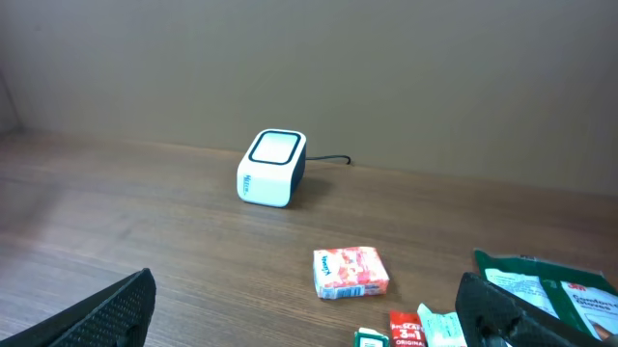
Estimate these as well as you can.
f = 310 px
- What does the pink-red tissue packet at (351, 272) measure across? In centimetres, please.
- Approximately 5.2 centimetres.
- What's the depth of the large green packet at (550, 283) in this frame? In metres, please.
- I'd say 0.331 metres.
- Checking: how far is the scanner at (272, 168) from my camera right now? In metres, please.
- Its depth is about 0.482 metres.
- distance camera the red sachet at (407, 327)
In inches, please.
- It's about 11.4 inches away.
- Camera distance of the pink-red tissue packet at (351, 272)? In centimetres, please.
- Close to 32.9 centimetres.
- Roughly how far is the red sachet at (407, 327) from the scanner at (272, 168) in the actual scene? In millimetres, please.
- The distance is about 285 millimetres.
